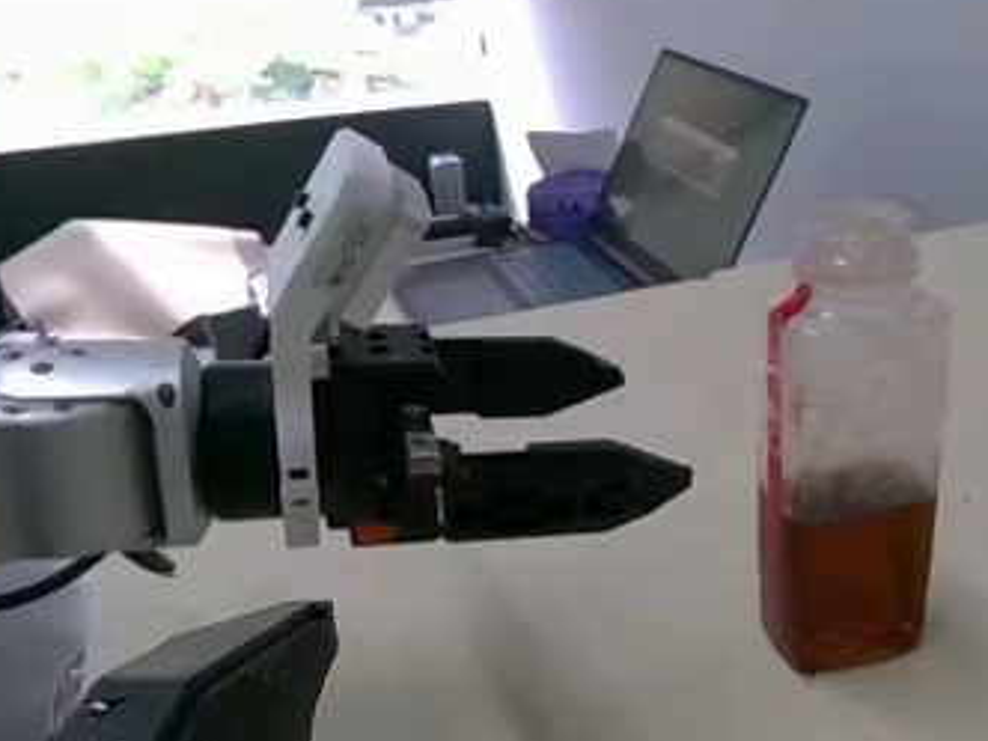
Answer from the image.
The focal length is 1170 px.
1. compared to the laptop, is the bottle farther from or closer to the camera?
closer
2. Answer down or up: on screen, which way is the laptop from the bottle?
up
